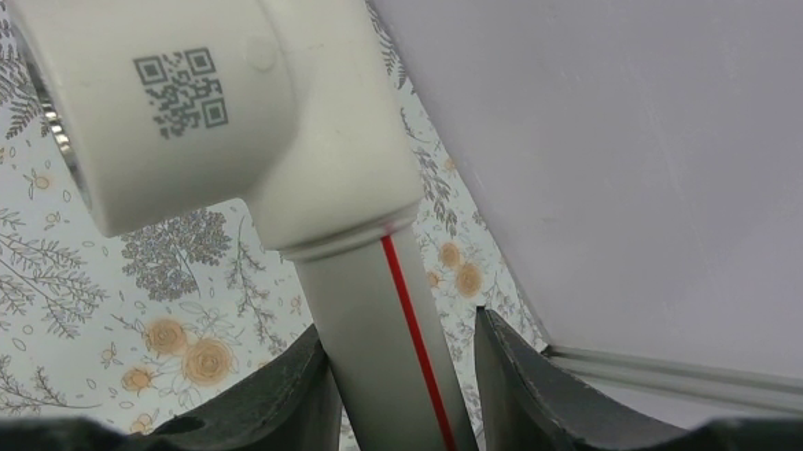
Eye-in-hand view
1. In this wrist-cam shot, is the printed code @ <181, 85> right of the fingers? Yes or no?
no
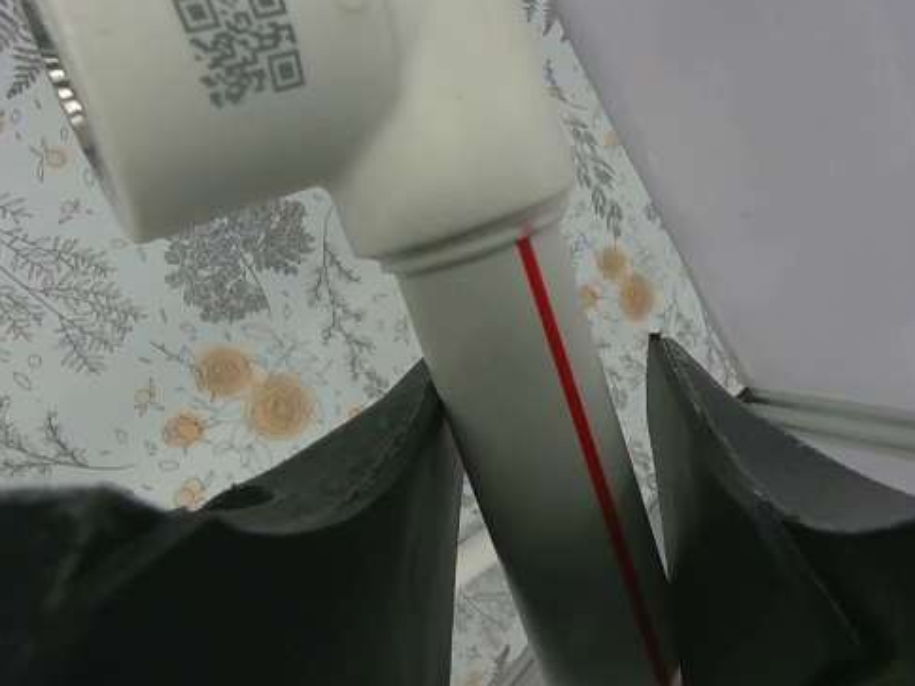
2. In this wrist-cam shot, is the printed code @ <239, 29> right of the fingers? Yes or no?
no
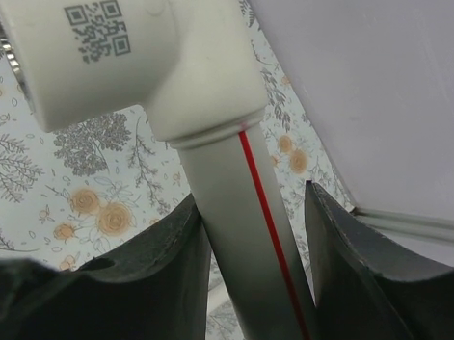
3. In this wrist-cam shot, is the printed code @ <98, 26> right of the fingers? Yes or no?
no
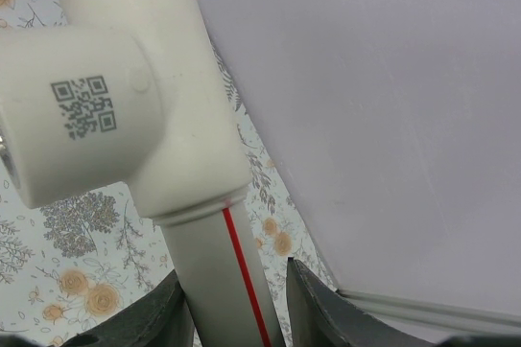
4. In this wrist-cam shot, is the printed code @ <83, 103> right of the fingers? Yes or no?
no
